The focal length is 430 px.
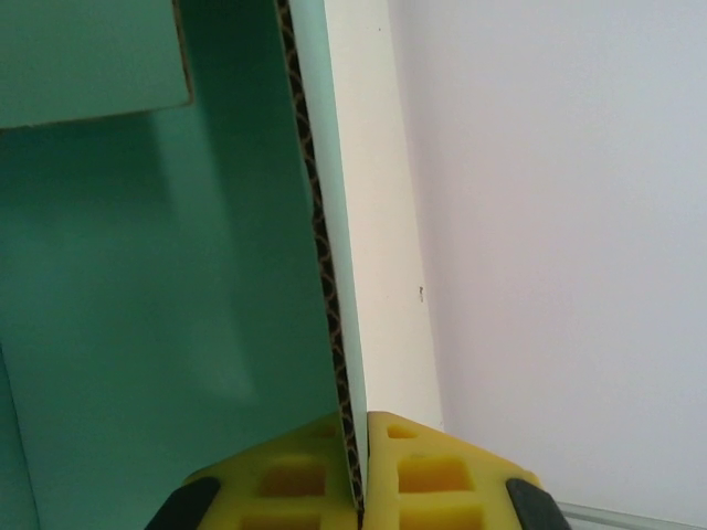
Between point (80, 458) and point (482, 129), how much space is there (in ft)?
1.480

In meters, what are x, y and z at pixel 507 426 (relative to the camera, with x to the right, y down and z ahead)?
(0.211, 0.225, 0.596)

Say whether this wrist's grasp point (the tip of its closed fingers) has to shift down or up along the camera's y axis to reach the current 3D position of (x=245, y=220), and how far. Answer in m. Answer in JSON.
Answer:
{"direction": "up", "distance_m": 0.047}

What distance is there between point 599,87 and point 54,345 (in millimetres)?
470

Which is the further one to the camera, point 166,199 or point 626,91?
point 626,91

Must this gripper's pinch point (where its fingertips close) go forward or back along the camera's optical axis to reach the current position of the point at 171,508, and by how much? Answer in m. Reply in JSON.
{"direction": "back", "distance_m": 0.038}

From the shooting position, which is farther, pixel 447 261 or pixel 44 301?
pixel 447 261

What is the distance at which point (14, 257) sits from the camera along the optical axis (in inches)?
4.77

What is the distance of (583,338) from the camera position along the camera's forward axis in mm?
505

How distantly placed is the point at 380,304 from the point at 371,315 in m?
0.022

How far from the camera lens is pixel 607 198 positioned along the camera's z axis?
44.1 cm

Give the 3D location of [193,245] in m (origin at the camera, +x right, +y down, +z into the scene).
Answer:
(-0.043, -0.005, 0.114)

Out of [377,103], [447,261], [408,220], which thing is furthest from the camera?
[447,261]

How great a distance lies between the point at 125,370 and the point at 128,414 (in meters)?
0.014

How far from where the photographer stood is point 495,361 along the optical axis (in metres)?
0.565

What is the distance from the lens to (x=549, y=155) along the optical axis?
0.448 m

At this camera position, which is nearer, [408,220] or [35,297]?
[35,297]

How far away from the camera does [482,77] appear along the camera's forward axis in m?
0.447

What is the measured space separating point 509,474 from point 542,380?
0.541 meters

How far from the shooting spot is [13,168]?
4.56 inches

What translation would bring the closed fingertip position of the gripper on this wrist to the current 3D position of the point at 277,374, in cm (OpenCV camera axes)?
(-2.2, -0.6, 2.2)

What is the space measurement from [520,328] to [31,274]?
1.684ft

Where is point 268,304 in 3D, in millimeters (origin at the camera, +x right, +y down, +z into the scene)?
(-23, 10, 113)

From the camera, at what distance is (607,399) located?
0.521 meters

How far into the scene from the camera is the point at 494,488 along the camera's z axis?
0.200 ft

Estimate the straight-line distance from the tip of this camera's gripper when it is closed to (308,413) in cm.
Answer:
2.5

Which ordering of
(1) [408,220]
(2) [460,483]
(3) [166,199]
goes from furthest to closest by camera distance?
(1) [408,220] > (3) [166,199] > (2) [460,483]
